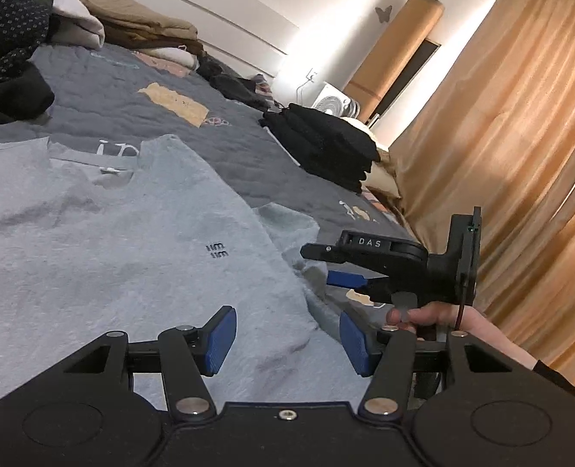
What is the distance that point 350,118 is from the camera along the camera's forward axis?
5.992 ft

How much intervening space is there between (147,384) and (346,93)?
2.212 meters

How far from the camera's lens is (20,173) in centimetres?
23.0

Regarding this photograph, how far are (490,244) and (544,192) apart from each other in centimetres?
38.4

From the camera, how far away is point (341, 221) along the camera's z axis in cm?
67.5

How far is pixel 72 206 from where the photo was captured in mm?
251

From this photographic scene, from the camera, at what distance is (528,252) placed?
115.1cm

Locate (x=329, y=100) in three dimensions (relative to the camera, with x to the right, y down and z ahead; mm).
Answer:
(254, -800, 1809)

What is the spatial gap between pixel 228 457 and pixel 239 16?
6.170 feet

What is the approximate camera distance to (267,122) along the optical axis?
1.060m

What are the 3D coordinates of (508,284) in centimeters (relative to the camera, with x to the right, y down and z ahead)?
(101.2, 23.4, 121.2)

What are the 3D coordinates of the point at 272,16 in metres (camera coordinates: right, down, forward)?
(-0.088, -1.251, 1.544)

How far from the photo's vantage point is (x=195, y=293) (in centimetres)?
26.9

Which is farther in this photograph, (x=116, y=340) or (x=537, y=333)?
(x=537, y=333)

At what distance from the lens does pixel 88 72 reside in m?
0.597

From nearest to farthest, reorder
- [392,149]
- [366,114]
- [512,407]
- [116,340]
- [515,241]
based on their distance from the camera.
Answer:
[512,407] < [116,340] < [515,241] < [392,149] < [366,114]

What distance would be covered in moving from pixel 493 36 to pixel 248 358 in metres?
2.019

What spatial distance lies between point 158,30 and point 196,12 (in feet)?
1.264

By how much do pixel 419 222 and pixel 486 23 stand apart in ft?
4.278

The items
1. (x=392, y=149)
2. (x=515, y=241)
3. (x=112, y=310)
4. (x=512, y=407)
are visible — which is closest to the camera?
(x=512, y=407)

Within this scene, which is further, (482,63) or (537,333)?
(482,63)

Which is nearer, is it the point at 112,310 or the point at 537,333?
the point at 112,310

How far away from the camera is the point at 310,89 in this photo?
189.6 centimetres
